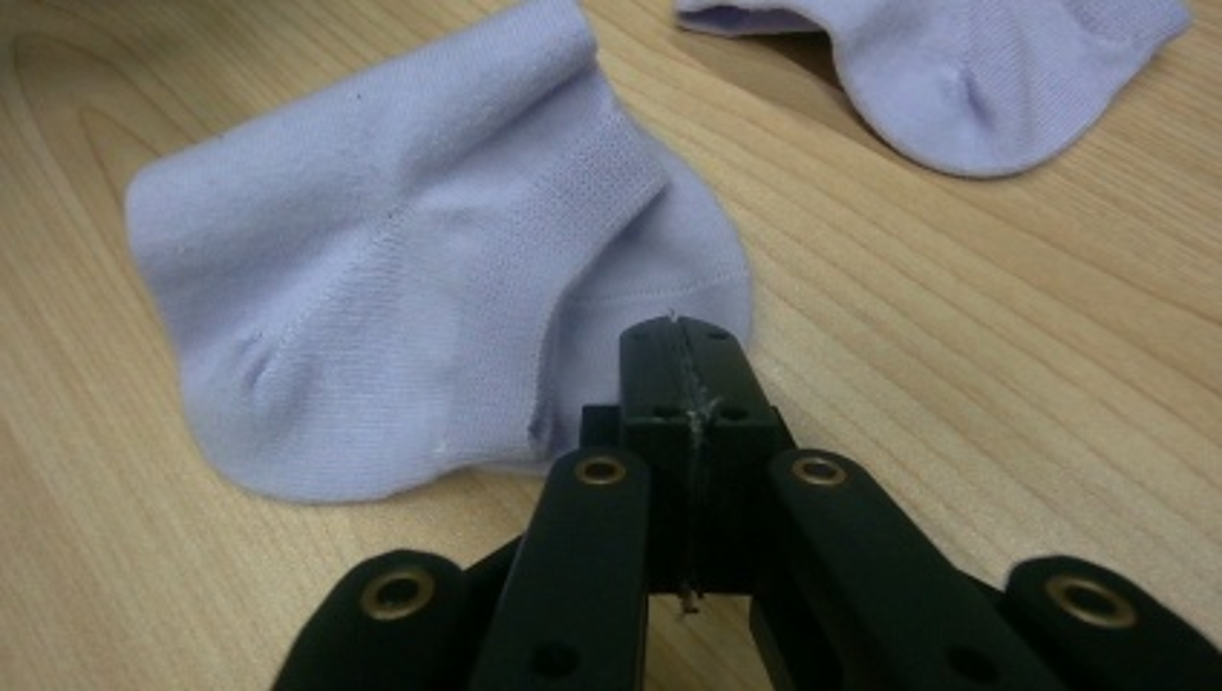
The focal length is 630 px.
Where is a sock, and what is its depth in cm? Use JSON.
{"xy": [376, 237], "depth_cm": 11.0}
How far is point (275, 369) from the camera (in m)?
0.109
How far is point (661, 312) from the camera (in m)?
0.104
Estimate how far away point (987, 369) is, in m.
0.115
